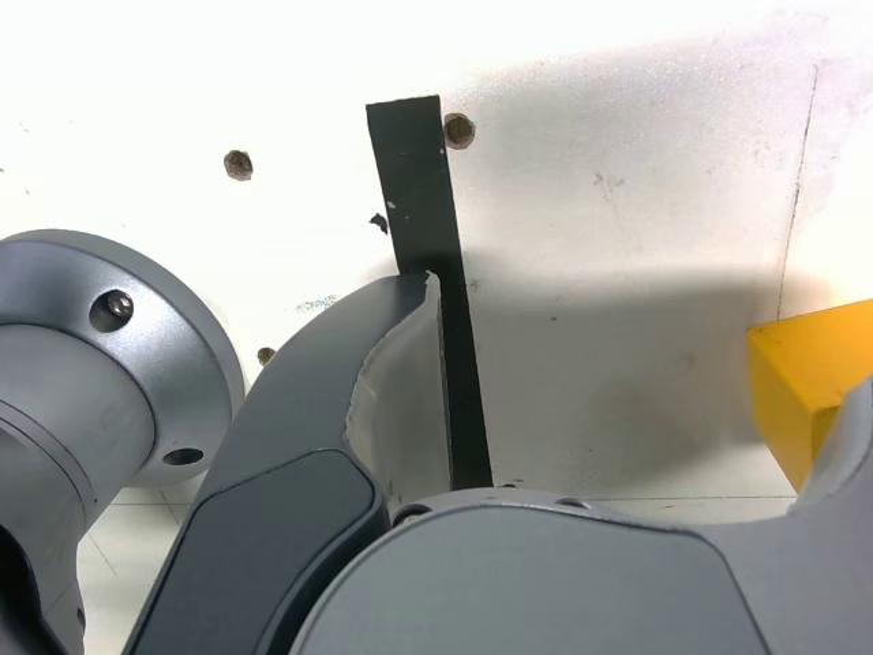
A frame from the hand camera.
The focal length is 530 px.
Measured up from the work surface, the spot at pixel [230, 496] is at 4.0 inches.
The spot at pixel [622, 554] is 4.4 inches above the work surface.
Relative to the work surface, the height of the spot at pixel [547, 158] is 0.0 inches.
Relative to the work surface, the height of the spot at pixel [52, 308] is 0.8 inches.
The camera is 5.9 inches above the work surface.
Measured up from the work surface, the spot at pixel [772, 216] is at 0.0 inches.
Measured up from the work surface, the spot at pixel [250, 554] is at 4.4 inches.
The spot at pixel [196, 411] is 0.6 inches above the work surface.
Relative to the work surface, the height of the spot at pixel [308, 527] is 4.2 inches.
